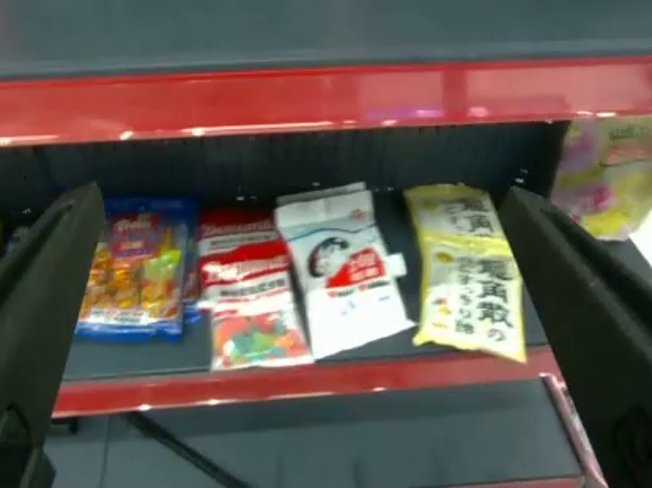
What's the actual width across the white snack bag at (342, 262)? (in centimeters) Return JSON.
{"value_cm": 12.8}

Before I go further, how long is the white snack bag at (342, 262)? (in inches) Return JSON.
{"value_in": 8.2}

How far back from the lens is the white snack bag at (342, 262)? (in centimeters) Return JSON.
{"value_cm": 68.1}

